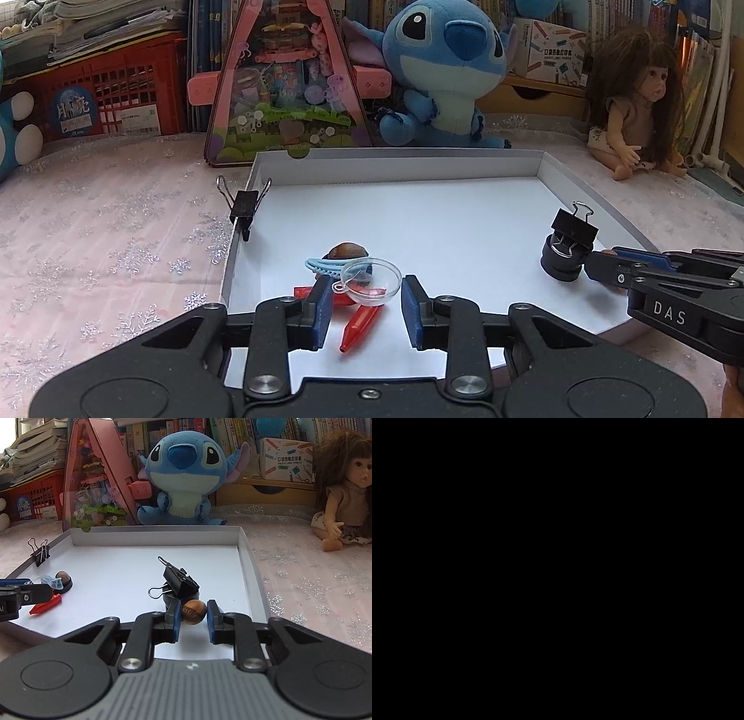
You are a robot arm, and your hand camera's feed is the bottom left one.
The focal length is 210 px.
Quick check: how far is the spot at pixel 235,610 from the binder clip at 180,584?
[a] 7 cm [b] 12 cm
[a]
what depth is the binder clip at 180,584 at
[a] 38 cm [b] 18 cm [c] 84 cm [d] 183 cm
[b]
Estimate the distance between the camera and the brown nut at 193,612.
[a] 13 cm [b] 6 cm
[a]
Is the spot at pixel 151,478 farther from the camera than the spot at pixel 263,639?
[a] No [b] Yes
[b]
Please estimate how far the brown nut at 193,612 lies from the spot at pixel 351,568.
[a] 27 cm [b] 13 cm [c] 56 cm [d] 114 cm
[a]
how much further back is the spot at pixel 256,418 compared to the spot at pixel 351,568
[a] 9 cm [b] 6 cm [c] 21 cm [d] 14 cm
[d]
